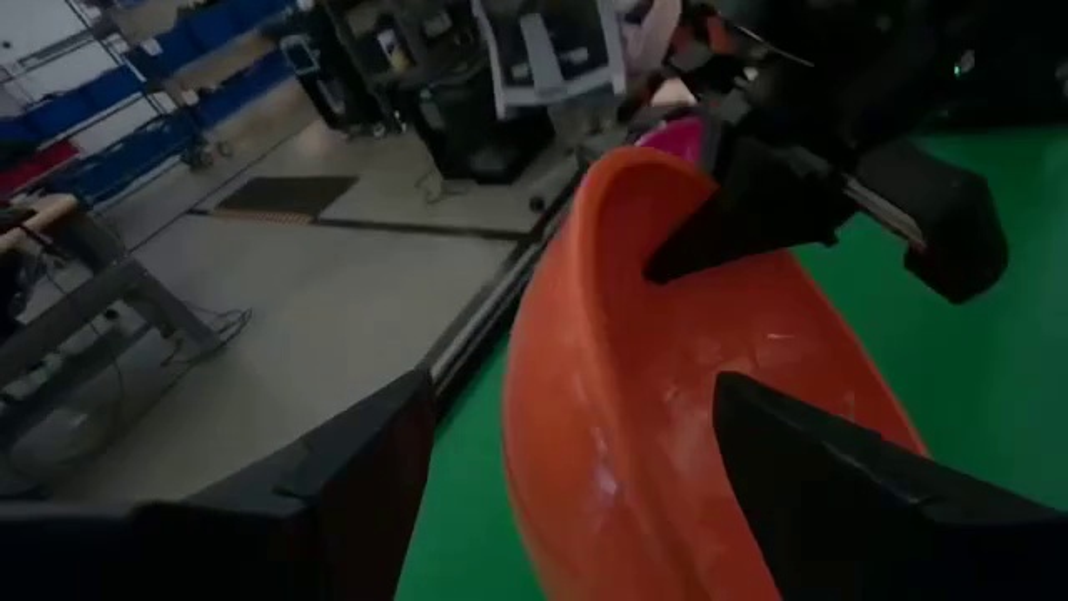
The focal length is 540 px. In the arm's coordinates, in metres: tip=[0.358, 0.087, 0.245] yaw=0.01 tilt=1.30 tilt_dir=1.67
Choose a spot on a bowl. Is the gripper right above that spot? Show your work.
Bowl: at (735, 343)
Going straight down, the gripper lands at: (591, 409)
Offset right in the picture ~ 0.050 m
Offset up in the picture ~ 0.115 m
Picture right, in the arm's axes = (cos(yaw), sin(yaw)) = (cos(0.01), sin(0.01)) = (1.000, 0.010)
Picture up, in the arm's axes = (-sin(yaw), cos(yaw)) = (-0.010, 1.000)
Move = offset right * picture right + offset up * picture up = 0.050 * (1.000, 0.010) + 0.115 * (-0.010, 1.000) = (0.049, 0.116) m
Goal = tip + move = (0.358, 0.087) + (0.049, 0.116) = (0.407, 0.203) m
Length of the move = sqrt(0.049**2 + 0.116**2) = 0.126 m
Lined up (within 0.02 m)? 0.126 >= 0.02, so no
